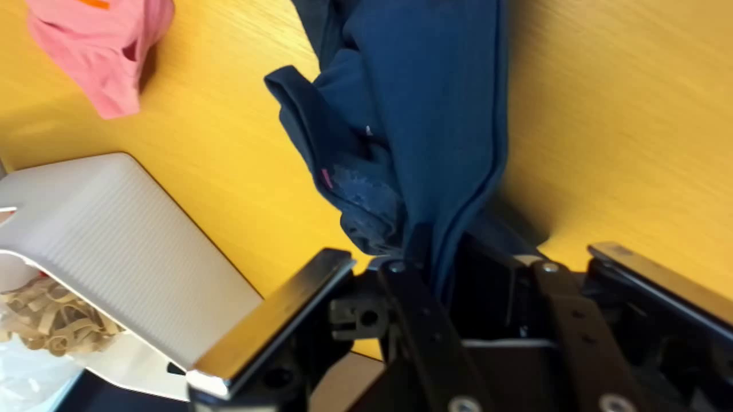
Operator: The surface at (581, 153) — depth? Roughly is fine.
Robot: 0.32 m
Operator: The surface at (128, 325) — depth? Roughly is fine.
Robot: 0.47 m
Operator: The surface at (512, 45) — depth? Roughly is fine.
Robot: 0.28 m
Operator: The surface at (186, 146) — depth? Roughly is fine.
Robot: 0.45 m
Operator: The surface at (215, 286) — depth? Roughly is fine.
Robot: 0.59 m
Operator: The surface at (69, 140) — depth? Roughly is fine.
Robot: 0.51 m
